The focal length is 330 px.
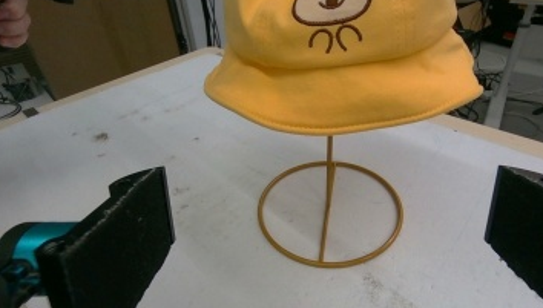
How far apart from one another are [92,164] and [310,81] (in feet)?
1.284

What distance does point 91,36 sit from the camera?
6.009ft

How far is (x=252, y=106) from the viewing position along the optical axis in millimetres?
222

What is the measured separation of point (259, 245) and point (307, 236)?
0.162 feet

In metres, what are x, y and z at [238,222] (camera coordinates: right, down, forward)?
(-0.035, 0.075, 0.365)

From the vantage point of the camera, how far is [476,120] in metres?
1.600

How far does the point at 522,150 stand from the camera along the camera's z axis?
0.426 meters

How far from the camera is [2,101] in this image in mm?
2011

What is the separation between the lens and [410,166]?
0.414m

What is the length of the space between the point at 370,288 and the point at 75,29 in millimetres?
1998

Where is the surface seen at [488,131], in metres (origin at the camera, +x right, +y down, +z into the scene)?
(0.317, -0.034, 0.466)

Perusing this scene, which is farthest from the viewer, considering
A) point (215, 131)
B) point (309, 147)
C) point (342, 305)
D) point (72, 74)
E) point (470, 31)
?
point (72, 74)

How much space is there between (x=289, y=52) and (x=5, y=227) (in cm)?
39.3

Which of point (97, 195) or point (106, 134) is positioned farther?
point (106, 134)

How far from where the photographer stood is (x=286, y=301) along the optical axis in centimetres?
28.6

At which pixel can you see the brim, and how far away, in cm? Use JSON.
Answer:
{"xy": [344, 111], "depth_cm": 20.4}

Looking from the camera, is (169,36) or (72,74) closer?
(72,74)

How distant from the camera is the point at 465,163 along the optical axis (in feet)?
1.342
